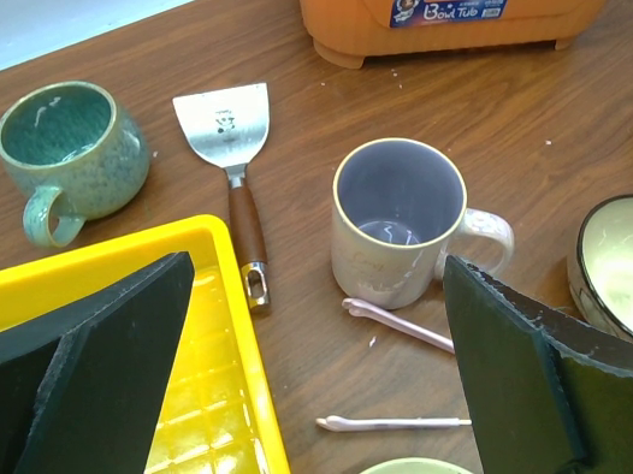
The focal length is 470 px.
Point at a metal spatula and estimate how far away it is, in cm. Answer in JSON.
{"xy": [223, 122], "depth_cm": 45.4}
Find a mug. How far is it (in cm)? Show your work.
Pixel: (71, 140)
Edges: (24, 96), (104, 214)
Span in pixels = √((104 − 24)² + (214 − 96)²) = 143 px
Real span ≈ 11.7 cm
Depth = focal length × real span ÷ span in pixels = 470 × 11.7 ÷ 143 = 38.5 cm
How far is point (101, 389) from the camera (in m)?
0.090
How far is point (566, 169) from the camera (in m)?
0.461
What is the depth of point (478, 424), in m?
0.114
